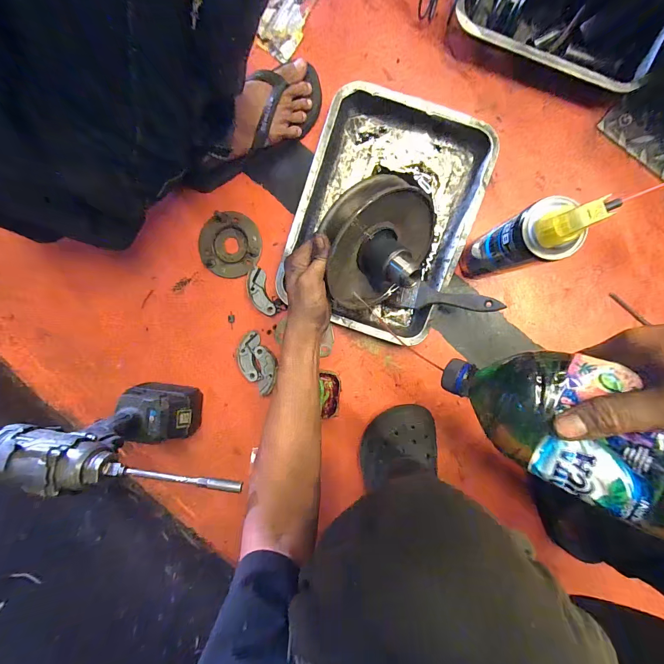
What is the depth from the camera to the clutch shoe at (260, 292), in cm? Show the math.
Opposite edges: (254, 267), (271, 317)
Actual size across the line of sight ≈ 8.9 cm
Apparent size = √((271 − 254)² + (317 − 267)²) = 53 px
Focal length ≈ 310 px
Depth = focal length × actual size ÷ apparent size = 310 × 8.9 ÷ 53 = 52.1 cm
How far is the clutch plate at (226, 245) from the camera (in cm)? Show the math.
Opposite edges: (230, 211), (230, 279)
Actual size across the line of sight ≈ 11.6 cm
Apparent size = 279 − 211 = 68 px
Depth = focal length × actual size ÷ apparent size = 310 × 11.6 ÷ 68 = 52.9 cm
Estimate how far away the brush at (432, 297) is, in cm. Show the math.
Opposite edges: (390, 302), (506, 307)
Actual size across the line of sight ≈ 17.4 cm
Apparent size = √((506 − 390)² + (307 − 302)²) = 116 px
Depth = focal length × actual size ÷ apparent size = 310 × 17.4 ÷ 116 = 46.5 cm
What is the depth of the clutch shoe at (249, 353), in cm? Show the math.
Opposite edges: (250, 330), (250, 382)
Actual size across the line of sight ≈ 9.1 cm
Apparent size = 382 − 330 = 52 px
Depth = focal length × actual size ÷ apparent size = 310 × 9.1 ÷ 52 = 54.2 cm
